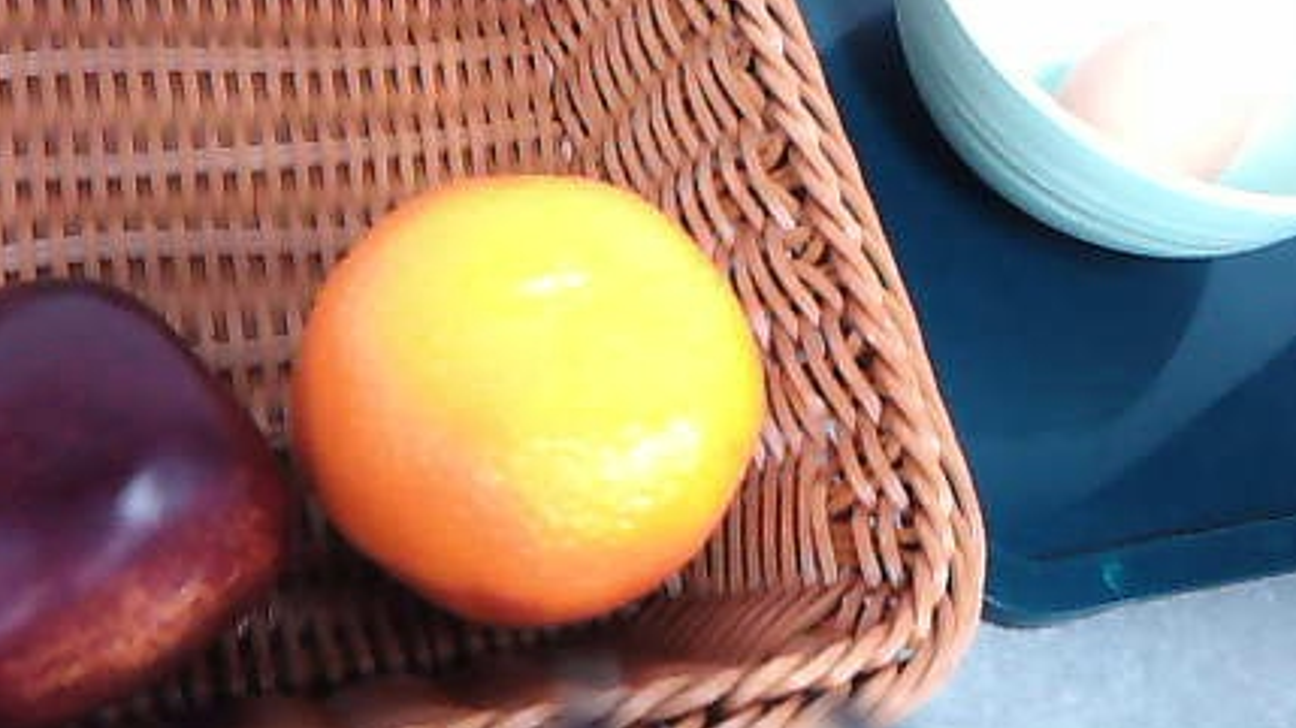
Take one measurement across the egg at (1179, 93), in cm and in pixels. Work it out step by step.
Physical span ≈ 4.3 cm
Edges: (1096, 49), (1248, 130)
Span in the image = √((1248 − 1096)² + (130 − 49)²) = 172 px
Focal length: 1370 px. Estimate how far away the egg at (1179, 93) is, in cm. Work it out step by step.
Depth = focal length × physical span / span in the image = 1370 × 4.3 / 172 = 34.2 cm
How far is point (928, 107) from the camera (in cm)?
31.6
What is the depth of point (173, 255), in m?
0.262
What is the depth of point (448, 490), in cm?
20.3
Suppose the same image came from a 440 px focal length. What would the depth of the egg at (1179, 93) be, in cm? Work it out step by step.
Depth = focal length × physical span / span in the image = 440 × 4.3 / 172 = 11.0 cm
